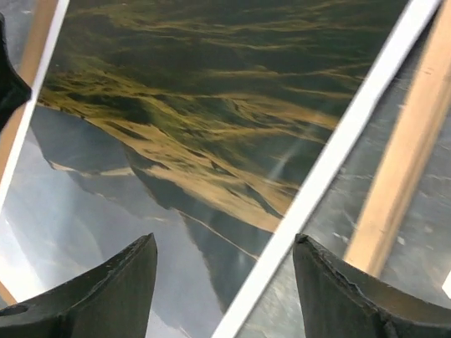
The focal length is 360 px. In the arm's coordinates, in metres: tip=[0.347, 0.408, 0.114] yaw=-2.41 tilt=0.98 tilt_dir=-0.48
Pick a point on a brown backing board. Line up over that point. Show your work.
Brown backing board: at (408, 129)
Where the gripper would land: (295, 227)
Offset right in the picture ≈ 0.067 m
Offset up in the picture ≈ 0.055 m
Picture right, in the arm's axes = (cos(yaw), sin(yaw)) = (cos(-2.41), sin(-2.41)) = (-0.744, -0.668)
Picture up, in the arm's axes = (-sin(yaw), cos(yaw)) = (0.668, -0.744)
Move = offset right × picture right + offset up × picture up = 0.067 × (-0.744, -0.668) + 0.055 × (0.668, -0.744) = (-0.013, -0.086) m
New position = tip + move = (0.347, 0.408) + (-0.013, -0.086) = (0.334, 0.322) m
Length of the move = √((-0.013)² + (-0.086)²) = 0.087 m
Lined up before moving (within 0.02 m)? 0.087 ≥ 0.02, so no
